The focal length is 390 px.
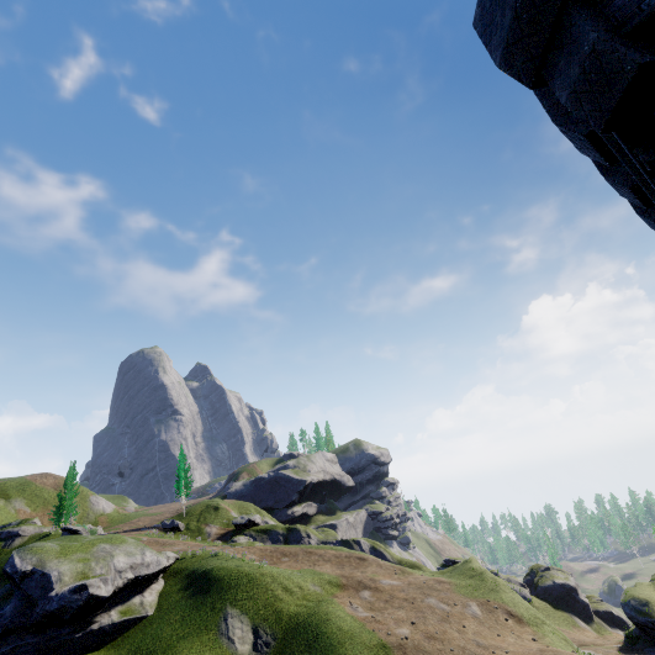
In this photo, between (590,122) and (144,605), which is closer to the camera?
(590,122)

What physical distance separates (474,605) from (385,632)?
7.42 meters

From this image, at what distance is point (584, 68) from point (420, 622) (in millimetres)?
30965

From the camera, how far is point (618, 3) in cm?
435

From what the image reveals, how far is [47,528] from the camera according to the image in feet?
147

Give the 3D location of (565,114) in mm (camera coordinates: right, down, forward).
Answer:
(4227, -3800, 6902)

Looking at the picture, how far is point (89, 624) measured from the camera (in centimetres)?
2855

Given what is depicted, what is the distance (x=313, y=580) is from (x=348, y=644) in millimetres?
10013

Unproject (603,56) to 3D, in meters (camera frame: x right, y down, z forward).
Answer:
(3.11, -3.06, 4.36)

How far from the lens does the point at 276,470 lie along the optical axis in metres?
80.4

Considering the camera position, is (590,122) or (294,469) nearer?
(590,122)

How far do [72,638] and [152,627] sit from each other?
204 inches

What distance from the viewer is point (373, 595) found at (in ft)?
103

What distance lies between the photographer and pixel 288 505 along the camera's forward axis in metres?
70.8

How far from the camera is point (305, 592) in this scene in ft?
103

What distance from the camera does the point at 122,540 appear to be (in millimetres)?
33790

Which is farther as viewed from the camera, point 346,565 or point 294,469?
point 294,469

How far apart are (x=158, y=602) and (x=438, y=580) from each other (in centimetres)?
2228

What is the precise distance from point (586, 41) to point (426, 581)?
37.1 meters

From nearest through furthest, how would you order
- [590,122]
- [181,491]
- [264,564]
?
[590,122], [264,564], [181,491]

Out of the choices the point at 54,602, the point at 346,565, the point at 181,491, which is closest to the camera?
the point at 54,602

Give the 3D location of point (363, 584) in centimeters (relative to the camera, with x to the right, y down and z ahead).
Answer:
(294, 2113, 3320)

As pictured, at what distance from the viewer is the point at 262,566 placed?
33.1m
